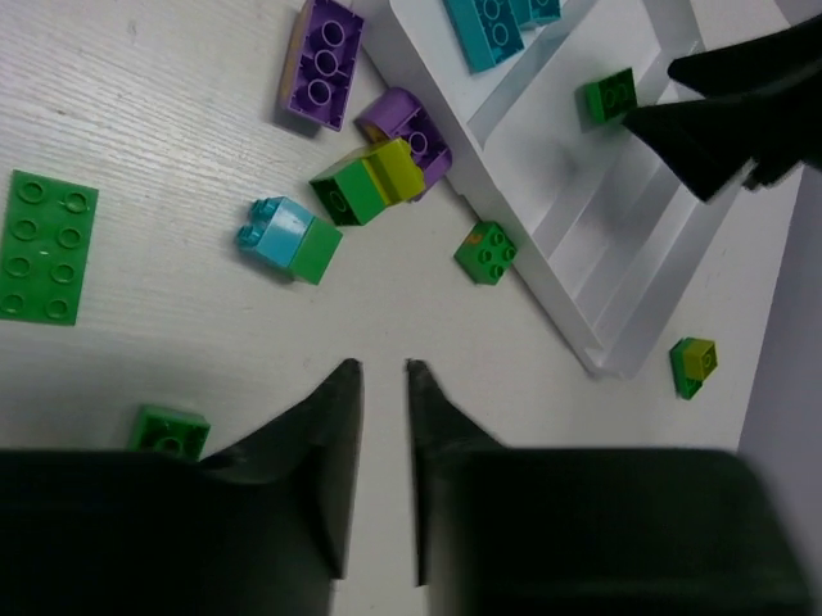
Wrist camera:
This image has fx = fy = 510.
Question: how far ahead along the gripper direction is the green brick at (49, 214)
Answer: roughly 0.087 m

Question: Tell me if the green brick at (49, 214) is further right than the fingers. Answer yes or no.
Answer: no

